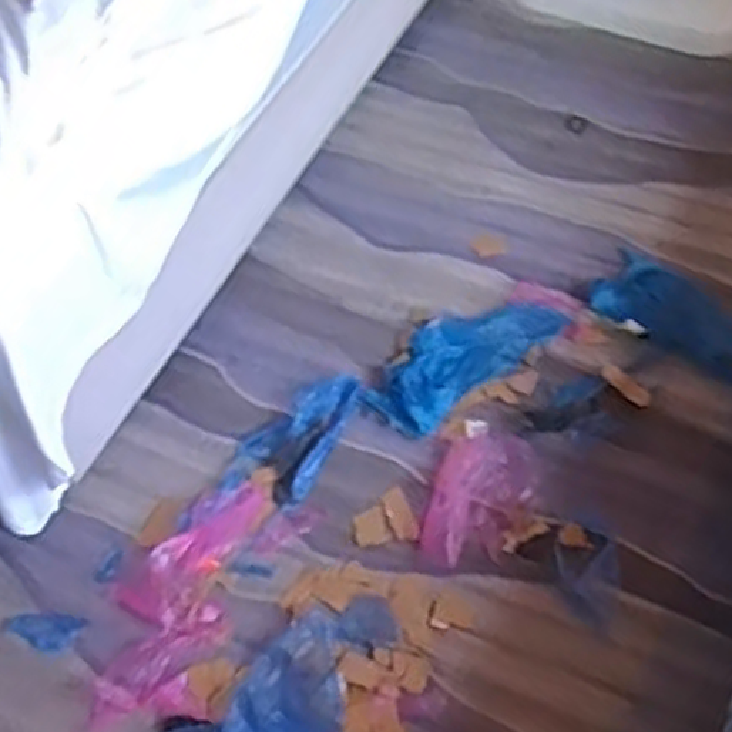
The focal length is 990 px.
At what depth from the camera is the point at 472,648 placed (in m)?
1.328

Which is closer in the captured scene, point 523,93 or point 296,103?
point 296,103

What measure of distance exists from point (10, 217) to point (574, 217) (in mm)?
1023

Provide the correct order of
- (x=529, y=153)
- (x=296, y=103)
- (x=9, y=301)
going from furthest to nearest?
(x=529, y=153) → (x=296, y=103) → (x=9, y=301)

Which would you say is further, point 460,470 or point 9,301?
point 460,470

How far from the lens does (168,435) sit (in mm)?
1563

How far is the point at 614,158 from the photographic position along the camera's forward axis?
1883mm

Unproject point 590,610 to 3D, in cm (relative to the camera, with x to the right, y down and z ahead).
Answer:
(30.7, 33.5, 134.7)

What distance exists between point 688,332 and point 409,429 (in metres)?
0.480

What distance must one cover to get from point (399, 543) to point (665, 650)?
0.394 meters

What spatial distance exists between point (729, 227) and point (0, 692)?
1396 mm

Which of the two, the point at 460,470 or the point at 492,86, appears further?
the point at 492,86

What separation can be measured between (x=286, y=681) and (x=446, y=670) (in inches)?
8.40

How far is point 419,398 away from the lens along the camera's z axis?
61.07 inches

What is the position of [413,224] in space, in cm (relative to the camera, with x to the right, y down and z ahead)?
(8.5, -25.2, 179.3)

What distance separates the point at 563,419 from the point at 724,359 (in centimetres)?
28.9

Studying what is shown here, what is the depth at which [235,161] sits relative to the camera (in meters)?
1.578

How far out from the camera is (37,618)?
138.6 cm

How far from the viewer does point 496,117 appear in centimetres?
194.2

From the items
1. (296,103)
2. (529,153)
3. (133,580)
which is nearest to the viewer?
(133,580)

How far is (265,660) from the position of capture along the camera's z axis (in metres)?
1.315

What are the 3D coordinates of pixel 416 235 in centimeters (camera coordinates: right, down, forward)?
(9.0, -23.0, 178.1)

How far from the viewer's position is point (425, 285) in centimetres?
171.9
